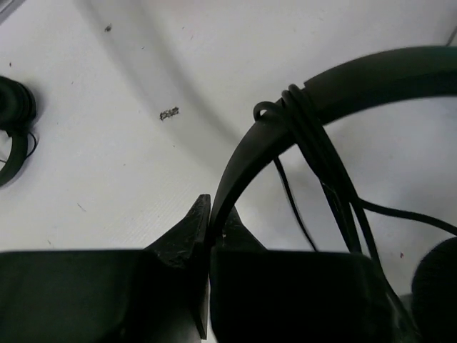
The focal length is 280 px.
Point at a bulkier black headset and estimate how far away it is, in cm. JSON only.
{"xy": [18, 108], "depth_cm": 37.3}
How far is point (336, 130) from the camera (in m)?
0.35
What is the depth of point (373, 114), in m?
0.35
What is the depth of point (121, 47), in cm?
40.7
